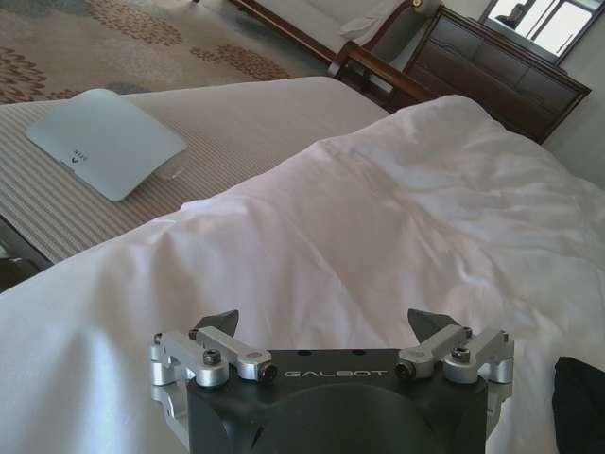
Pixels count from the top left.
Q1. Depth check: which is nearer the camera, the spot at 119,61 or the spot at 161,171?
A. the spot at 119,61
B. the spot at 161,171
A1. B.

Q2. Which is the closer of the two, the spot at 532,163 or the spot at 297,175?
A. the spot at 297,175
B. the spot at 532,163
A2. A.

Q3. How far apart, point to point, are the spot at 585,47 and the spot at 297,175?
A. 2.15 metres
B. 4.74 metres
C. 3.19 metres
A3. C.

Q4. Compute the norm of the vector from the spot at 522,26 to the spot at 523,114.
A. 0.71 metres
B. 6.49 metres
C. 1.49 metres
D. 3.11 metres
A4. A.

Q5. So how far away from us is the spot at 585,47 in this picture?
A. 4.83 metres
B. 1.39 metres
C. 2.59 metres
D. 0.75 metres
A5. C.

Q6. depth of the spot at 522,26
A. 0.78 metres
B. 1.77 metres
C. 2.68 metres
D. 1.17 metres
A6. C.

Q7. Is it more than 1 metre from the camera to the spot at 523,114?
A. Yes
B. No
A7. A.

